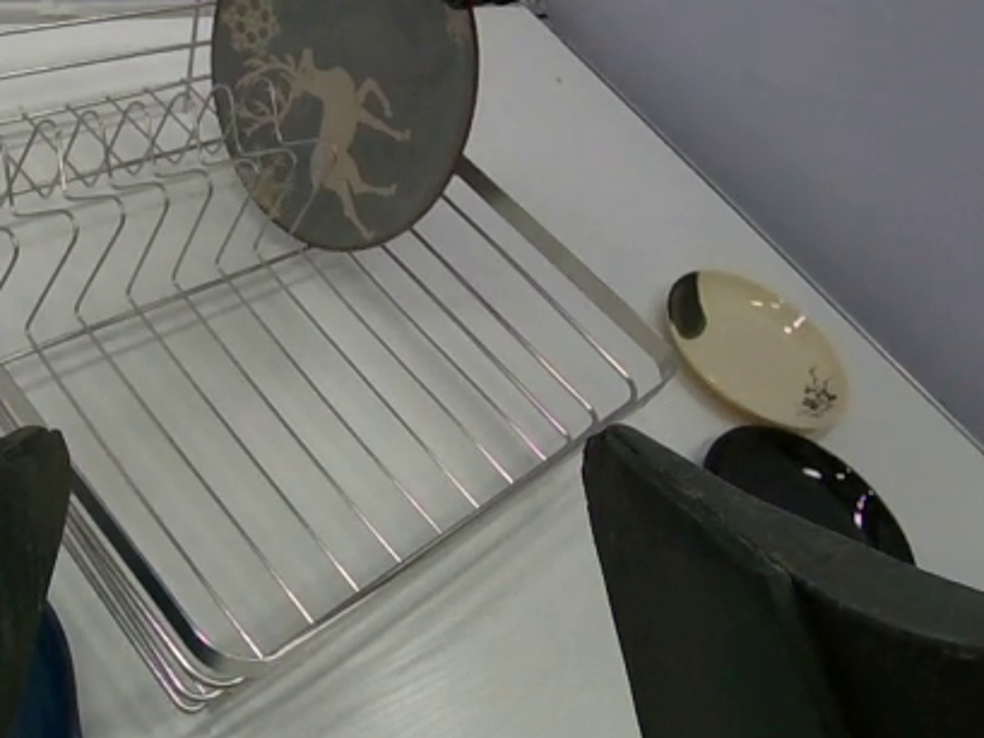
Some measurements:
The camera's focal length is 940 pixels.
Relative to my fingers, the rack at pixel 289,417 is on my left.
The plate at pixel 342,70 lies roughly 17.6 inches from the fingertips.
The distance from the camera to the rack is 20.7 inches.
